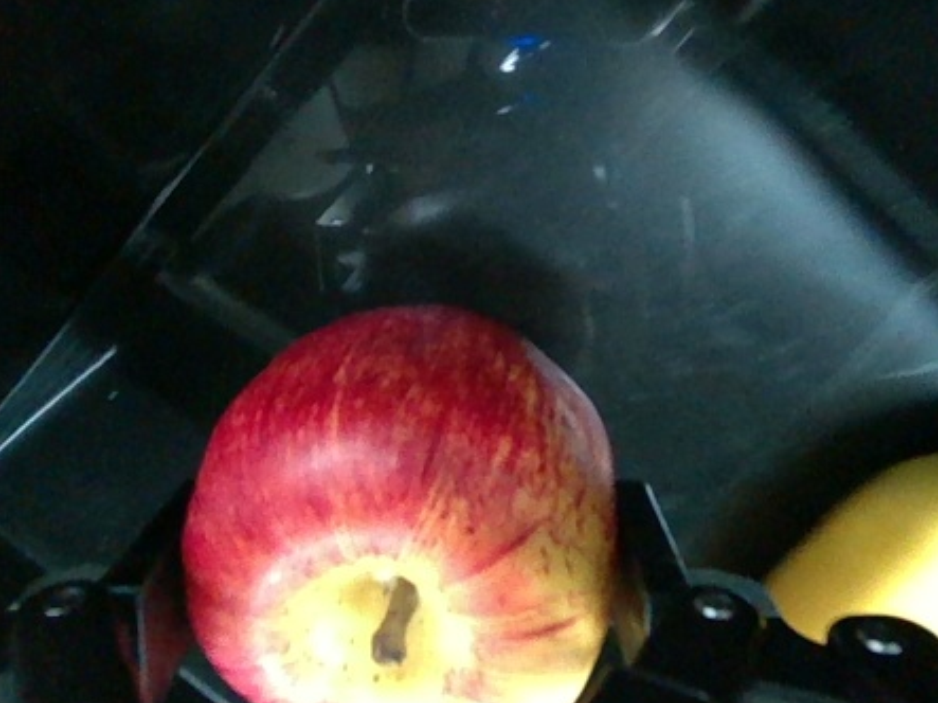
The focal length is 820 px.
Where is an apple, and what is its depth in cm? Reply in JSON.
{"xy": [403, 519], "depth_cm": 11.7}
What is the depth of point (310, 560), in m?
0.120
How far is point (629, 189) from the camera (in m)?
0.179
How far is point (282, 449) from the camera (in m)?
0.124
